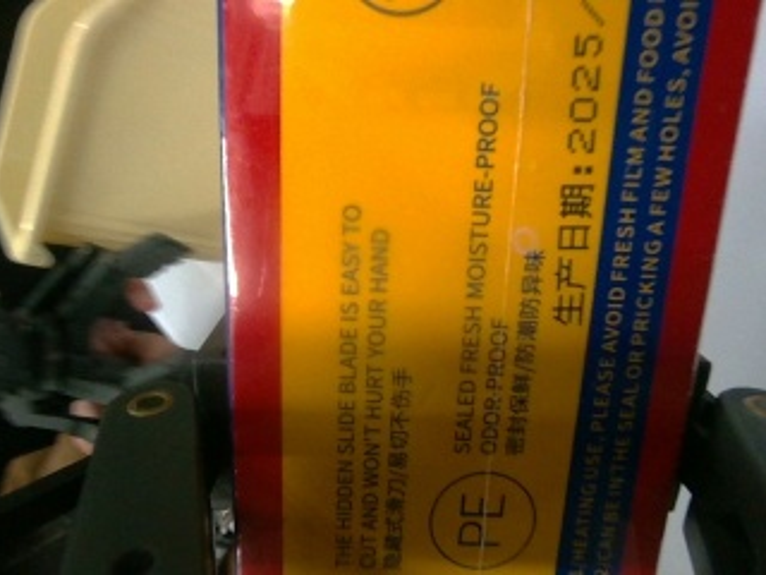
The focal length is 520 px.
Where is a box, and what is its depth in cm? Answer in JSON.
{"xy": [479, 144], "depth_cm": 6.3}
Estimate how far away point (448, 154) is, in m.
0.06
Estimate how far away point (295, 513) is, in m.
0.07
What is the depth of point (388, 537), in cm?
7.5
